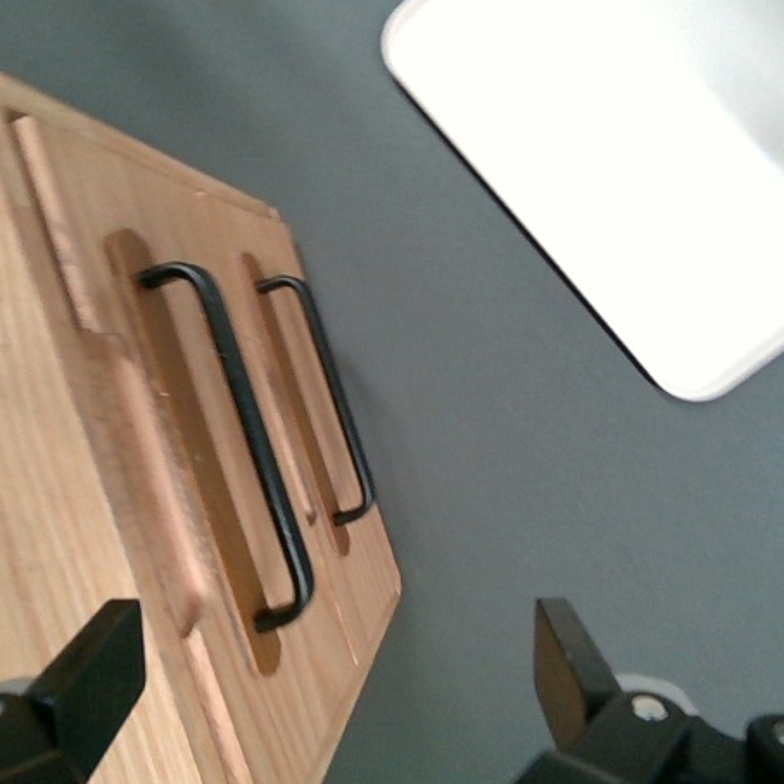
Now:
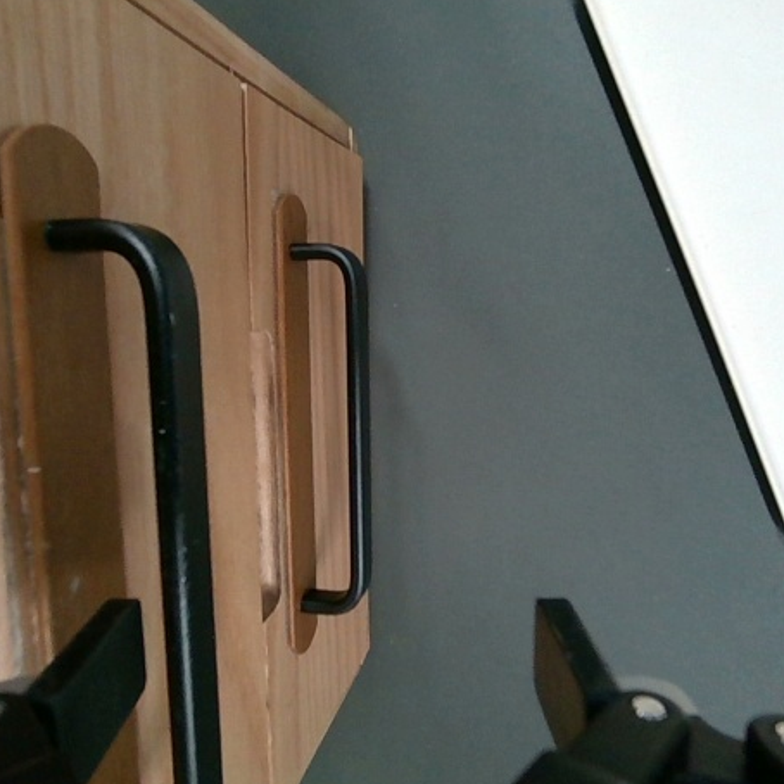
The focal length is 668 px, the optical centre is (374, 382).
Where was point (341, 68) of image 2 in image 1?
[253, 169]
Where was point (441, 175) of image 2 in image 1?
[344, 220]
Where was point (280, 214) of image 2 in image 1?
[244, 266]
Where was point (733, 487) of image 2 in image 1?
[613, 368]
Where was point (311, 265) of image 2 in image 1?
[273, 296]
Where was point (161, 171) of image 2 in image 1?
[174, 247]
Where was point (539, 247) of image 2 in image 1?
[426, 247]
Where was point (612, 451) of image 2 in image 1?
[524, 372]
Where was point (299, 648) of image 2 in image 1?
[341, 552]
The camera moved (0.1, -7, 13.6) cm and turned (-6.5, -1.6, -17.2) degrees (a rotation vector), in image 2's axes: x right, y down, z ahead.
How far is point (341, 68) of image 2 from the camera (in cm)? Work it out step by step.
Match in image 1: (253, 169)
Lens distortion: small
Without the rotation = (253, 169) rotated by (6.5, 1.6, 17.2) degrees = (350, 59)
Parallax in x = 350 − 341 = 9 px, too small to triangulate
Estimated depth ≈ 40.0 cm
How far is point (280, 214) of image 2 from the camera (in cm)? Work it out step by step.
Match in image 1: (244, 266)
Lens distortion: small
Without the rotation = (244, 266) rotated by (6.5, 1.6, 17.2) degrees = (312, 156)
Parallax in y = 156 − 214 = -58 px
Pixels from centre = 156 − 382 = -226 px
Depth = (focal length × move down − pixels from centre × move ahead) / parallax = (668 × (-7) − (-226) × 13.6) / (-58) = (-4676 − (-3073.6)) / (-58) = -1602.4 / (-58) = 27.6 cm
